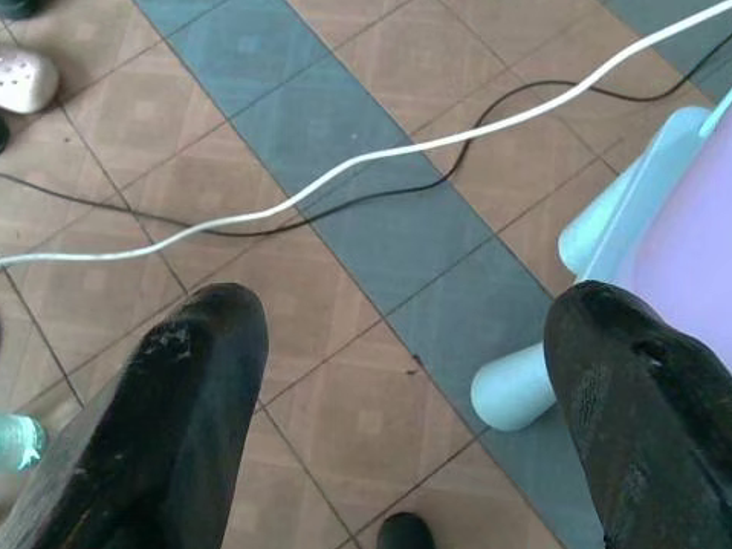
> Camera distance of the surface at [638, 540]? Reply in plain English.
7.2 cm, roughly.
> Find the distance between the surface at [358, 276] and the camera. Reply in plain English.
Approximately 80.5 cm.
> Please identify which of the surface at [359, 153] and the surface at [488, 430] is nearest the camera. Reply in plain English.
Going with the surface at [488, 430].
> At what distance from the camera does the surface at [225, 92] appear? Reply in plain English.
89.7 cm from the camera.
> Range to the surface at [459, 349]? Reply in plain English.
76.8 cm, roughly.
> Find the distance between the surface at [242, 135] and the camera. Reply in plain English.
Depth: 87.7 cm.
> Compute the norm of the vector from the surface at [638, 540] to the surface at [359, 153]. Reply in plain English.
Best guess: 80.9 cm.
